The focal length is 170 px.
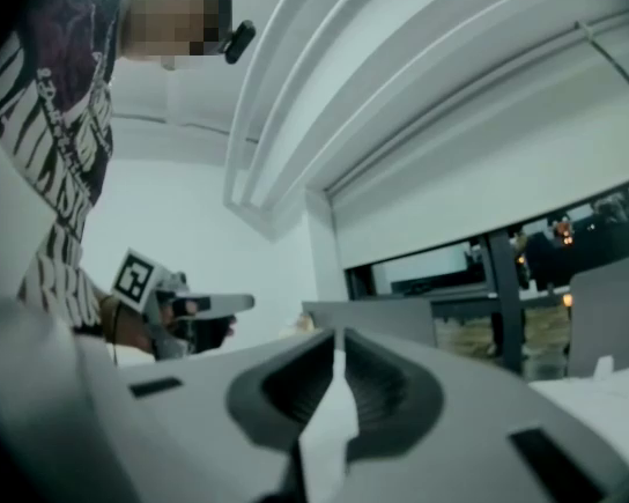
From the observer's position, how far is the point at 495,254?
0.431 m

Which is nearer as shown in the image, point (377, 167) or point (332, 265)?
point (377, 167)

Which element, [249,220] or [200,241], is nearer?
[200,241]

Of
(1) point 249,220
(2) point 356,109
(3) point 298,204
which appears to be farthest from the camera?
(1) point 249,220

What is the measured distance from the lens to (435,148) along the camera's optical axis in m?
0.581

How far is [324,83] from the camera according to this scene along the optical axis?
2.644 feet

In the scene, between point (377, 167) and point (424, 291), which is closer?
point (424, 291)

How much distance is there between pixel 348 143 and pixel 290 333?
1.047 metres

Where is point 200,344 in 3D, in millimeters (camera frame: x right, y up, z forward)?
(-172, -136, 225)

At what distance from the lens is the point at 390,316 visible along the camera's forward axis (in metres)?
0.510

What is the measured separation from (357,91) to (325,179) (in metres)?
0.580

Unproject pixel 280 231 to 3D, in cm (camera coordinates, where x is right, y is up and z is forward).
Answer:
(-33.2, 18.9, 168.4)

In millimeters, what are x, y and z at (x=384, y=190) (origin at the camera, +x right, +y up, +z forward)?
(368, 329, 847)

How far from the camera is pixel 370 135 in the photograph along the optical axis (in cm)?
75.4

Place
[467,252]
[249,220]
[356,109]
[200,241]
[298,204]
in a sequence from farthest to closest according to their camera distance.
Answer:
1. [249,220]
2. [200,241]
3. [298,204]
4. [356,109]
5. [467,252]

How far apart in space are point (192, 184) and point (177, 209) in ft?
1.058

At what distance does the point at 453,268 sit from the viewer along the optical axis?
0.636 metres

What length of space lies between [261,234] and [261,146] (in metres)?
0.965

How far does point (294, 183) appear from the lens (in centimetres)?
142.9

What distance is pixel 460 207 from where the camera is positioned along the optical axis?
0.519 metres

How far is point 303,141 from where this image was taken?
3.354 ft

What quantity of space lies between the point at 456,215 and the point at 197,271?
1.880m

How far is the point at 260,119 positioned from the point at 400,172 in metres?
2.251
